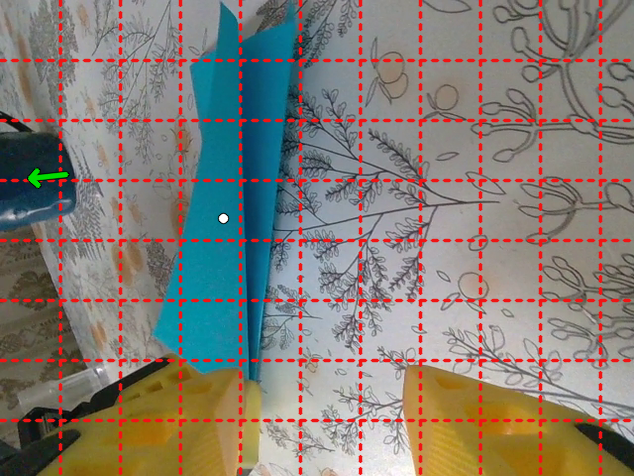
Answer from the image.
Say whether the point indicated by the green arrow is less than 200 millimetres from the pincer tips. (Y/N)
N.
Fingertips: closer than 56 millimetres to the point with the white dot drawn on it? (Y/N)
N.
